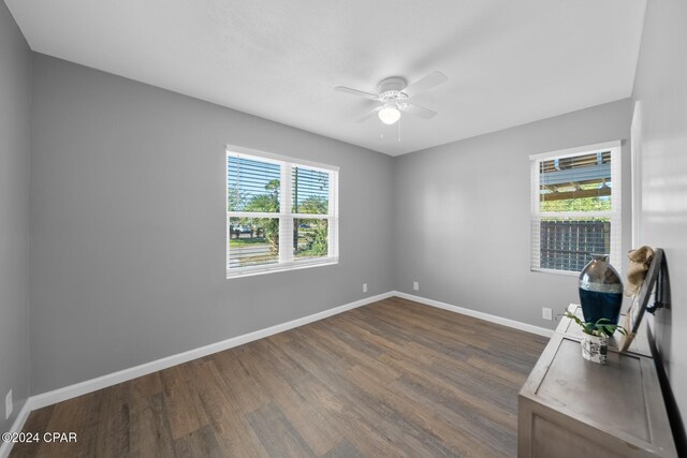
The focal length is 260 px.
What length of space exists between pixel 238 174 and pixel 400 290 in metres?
3.22

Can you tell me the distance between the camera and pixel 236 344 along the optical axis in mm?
2799

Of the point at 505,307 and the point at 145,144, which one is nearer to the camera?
the point at 145,144

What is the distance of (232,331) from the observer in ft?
9.15

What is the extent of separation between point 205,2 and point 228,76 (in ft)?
2.42

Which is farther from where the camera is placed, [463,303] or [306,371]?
[463,303]

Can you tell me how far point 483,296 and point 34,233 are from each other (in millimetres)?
4503

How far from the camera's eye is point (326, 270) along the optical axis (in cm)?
368

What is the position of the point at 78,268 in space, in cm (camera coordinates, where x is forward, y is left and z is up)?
(201, 203, -31)

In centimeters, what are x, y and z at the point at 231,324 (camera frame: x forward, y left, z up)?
(278, 119, -102)

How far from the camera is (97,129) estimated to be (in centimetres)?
208

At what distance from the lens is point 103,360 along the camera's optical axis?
211 cm

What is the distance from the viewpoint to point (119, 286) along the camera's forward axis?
85.5 inches

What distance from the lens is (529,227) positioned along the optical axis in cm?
314

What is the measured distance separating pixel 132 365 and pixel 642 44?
4.36 meters

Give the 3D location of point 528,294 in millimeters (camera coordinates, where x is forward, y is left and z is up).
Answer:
(3141, -2220, -785)

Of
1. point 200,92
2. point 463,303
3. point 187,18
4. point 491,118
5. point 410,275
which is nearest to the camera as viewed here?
point 187,18

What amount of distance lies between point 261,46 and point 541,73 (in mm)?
2182

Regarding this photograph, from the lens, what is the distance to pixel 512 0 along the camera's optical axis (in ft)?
4.70

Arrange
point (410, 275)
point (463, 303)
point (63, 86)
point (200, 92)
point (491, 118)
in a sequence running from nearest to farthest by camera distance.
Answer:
point (63, 86), point (200, 92), point (491, 118), point (463, 303), point (410, 275)

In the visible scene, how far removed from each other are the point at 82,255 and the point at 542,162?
462 cm

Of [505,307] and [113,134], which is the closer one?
[113,134]

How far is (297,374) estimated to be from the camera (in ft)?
7.54
